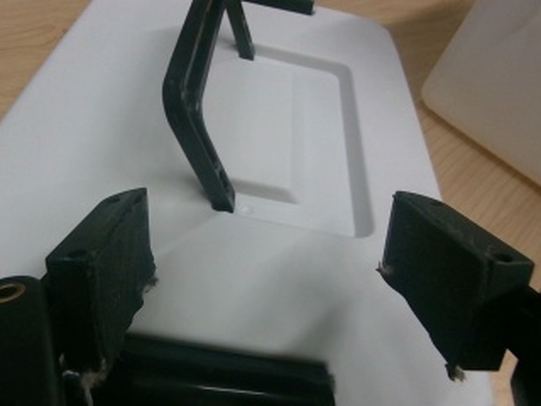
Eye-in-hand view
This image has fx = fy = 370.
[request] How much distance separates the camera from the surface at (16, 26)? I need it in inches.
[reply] around 7.8 in
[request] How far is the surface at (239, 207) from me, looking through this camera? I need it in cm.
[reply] around 13.1 cm
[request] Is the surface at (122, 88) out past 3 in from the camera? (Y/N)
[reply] Y
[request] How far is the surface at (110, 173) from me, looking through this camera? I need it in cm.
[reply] around 11.8 cm
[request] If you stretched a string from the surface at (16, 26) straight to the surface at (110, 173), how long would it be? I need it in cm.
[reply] around 15.4 cm
